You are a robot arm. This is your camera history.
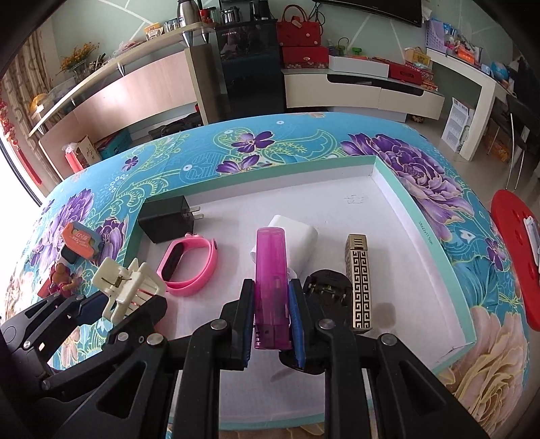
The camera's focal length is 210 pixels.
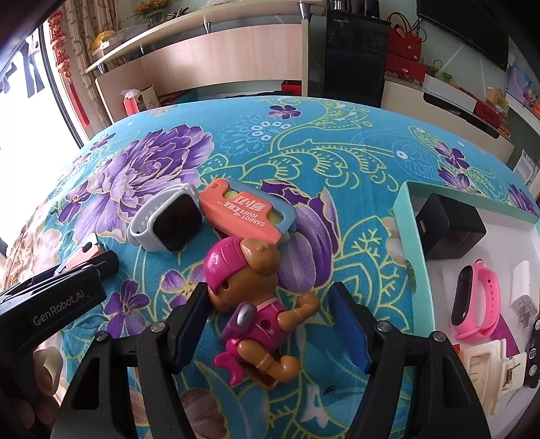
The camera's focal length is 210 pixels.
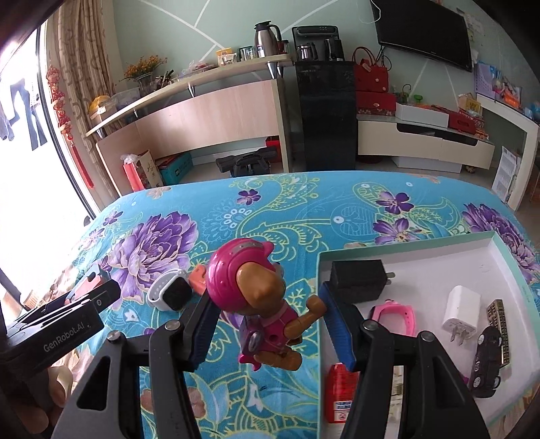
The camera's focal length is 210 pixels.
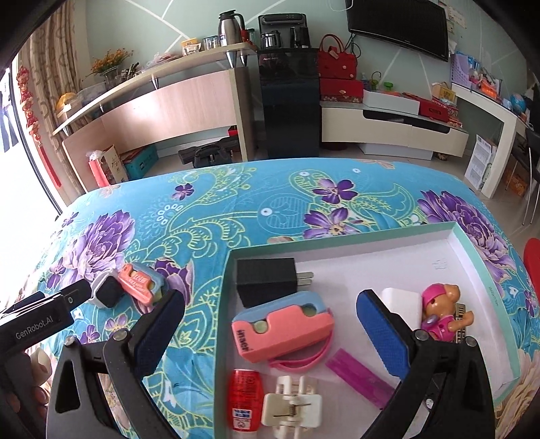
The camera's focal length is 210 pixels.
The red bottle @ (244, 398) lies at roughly 11 cm from the camera.
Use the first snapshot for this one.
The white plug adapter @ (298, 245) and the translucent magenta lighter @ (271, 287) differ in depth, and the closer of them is the translucent magenta lighter.
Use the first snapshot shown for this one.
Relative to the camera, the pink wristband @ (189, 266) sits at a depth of 19 cm.
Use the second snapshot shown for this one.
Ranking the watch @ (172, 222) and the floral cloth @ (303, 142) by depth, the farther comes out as the floral cloth.
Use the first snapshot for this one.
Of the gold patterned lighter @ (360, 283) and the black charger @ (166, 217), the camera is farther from the black charger.
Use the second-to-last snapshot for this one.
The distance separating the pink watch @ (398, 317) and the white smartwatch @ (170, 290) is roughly 25 cm.
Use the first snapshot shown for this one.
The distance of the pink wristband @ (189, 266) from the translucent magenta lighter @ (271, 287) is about 11 cm.
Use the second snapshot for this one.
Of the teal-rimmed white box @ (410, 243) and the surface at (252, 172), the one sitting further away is the surface at (252, 172).
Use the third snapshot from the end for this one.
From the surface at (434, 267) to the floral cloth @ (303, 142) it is 17 cm.
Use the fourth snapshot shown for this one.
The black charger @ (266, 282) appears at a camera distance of 16 cm.
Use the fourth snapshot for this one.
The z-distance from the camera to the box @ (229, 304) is 18 cm.
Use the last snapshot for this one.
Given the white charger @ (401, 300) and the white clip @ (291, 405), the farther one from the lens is the white charger.
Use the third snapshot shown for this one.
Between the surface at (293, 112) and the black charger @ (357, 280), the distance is 141 cm.
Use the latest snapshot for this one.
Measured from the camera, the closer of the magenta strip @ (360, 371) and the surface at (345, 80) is the magenta strip @ (360, 371).
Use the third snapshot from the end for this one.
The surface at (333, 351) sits 10 cm from the camera.
